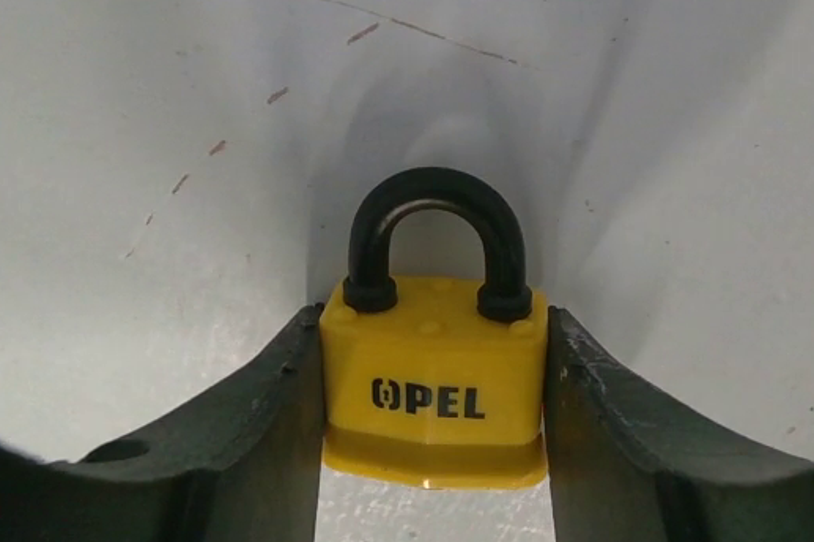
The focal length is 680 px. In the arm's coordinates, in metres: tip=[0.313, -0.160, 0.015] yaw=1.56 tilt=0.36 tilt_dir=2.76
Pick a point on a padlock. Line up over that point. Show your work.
Padlock: at (433, 342)
Spot straight below the gripper: (443, 328)
Gap right in the picture: about -0.004 m
Gap up in the picture: about 0.014 m (measured parallel to the ground, though from here the point appears below the landing spot)
Picture right, in the arm's axes = (cos(yaw), sin(yaw)) = (cos(1.56), sin(1.56)) = (0.011, 1.000)
Picture up, in the arm's axes = (-sin(yaw), cos(yaw)) = (-1.000, 0.011)
Move = gap right * picture right + gap up * picture up = -0.004 * (0.011, 1.000) + 0.014 * (-1.000, 0.011) = (-0.014, -0.004) m
New position = tip + move = (0.313, -0.160) + (-0.014, -0.004) = (0.299, -0.164) m
Length of the move = sqrt((-0.014)^2 + (-0.004)^2) = 0.015 m
Lined up before moving (within 0.02 m)? 0.015 < 0.02, so yes
